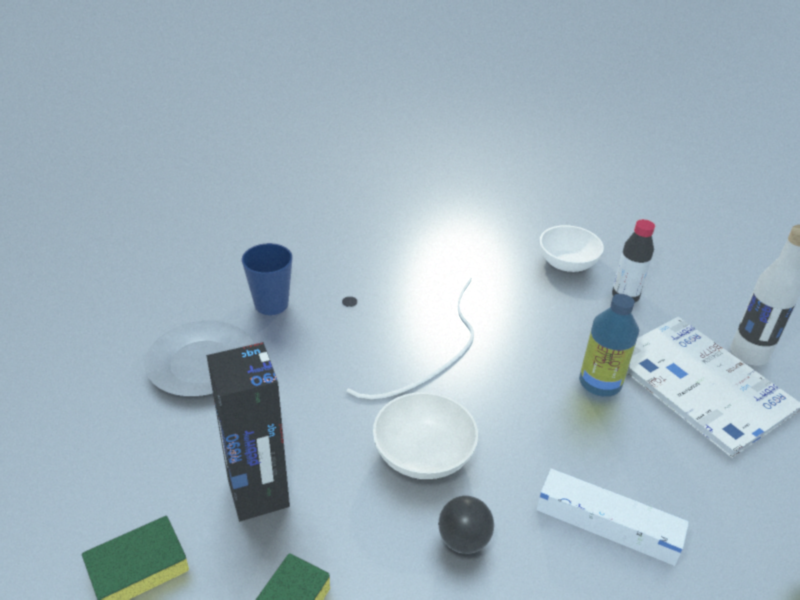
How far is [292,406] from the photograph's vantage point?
1.120 m

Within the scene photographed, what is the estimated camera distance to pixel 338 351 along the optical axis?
1.208 metres

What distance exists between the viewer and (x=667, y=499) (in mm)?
1019

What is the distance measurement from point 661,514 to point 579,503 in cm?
9.8

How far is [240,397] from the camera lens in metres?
0.840

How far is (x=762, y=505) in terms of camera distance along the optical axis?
1016 millimetres

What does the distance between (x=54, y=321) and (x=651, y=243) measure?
0.949 meters

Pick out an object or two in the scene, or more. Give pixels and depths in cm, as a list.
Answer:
- box [250, 429]: 87.6 cm
- cup [268, 284]: 121.5 cm

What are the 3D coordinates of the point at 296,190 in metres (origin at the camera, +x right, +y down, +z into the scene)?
(-0.203, -0.215, 1.553)

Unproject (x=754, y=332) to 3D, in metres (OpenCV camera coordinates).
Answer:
(0.530, 0.049, 1.182)

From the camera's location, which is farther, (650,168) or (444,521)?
(650,168)

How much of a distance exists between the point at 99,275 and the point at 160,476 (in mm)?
455

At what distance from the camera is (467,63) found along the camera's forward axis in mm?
2045

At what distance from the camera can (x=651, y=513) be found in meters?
0.956

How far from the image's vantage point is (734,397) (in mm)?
1143

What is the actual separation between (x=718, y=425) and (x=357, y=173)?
2.797ft

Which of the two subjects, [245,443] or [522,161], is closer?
[245,443]

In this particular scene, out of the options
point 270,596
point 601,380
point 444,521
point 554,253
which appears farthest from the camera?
point 554,253
